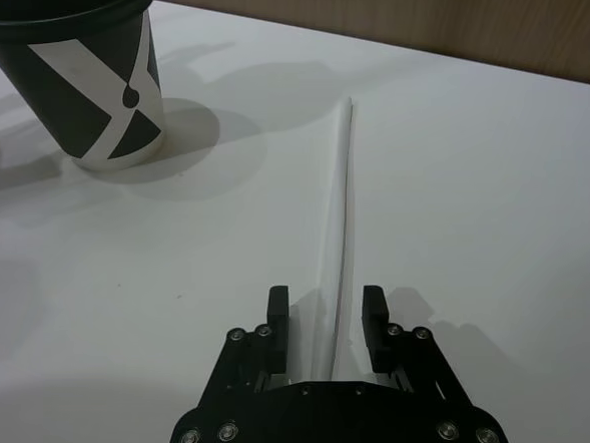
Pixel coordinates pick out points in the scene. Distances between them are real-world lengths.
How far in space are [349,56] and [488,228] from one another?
0.627 ft

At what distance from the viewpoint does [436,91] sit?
28.7cm

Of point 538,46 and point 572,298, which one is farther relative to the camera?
point 538,46

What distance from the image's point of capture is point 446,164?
23.9cm

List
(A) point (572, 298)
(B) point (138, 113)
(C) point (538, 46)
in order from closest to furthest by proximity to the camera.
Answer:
(A) point (572, 298) < (B) point (138, 113) < (C) point (538, 46)

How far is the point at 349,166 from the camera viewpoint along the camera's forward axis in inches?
9.47

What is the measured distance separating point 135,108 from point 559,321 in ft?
0.778

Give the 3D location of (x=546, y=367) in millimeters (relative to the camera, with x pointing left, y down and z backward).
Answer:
(-104, 61, -162)

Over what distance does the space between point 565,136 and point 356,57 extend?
16.5 cm

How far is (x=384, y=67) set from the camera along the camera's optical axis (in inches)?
12.27

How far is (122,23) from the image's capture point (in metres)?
0.180

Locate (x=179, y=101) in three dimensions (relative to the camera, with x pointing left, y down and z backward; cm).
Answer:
(8.5, -8.9, -29.1)

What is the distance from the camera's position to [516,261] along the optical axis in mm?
196

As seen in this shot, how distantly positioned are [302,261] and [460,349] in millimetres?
82

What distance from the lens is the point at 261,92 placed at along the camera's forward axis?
0.295 metres

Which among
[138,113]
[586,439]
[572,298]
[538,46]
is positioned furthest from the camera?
[538,46]

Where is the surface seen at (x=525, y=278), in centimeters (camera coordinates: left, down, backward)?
(-11.2, 2.7, -18.9)

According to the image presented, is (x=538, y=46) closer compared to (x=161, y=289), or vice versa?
(x=161, y=289)

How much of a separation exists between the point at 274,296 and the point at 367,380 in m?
0.051

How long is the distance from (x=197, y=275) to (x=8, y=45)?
0.130m

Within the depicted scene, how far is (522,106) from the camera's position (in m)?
0.272

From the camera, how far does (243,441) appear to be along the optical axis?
0.321ft

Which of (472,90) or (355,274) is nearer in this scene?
(355,274)
